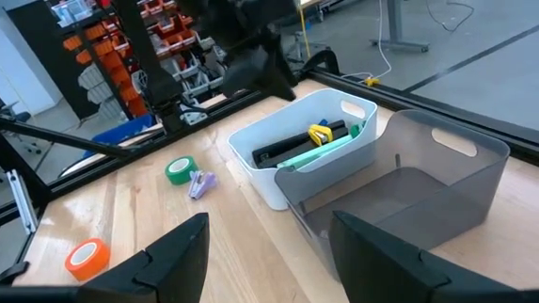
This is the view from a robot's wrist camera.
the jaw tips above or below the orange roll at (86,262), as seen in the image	above
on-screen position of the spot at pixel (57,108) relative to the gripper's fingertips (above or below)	above
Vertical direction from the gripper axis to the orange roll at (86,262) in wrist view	down
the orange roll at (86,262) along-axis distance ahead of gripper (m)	0.28
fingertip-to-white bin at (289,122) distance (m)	0.42
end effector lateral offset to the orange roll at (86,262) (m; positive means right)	-0.24
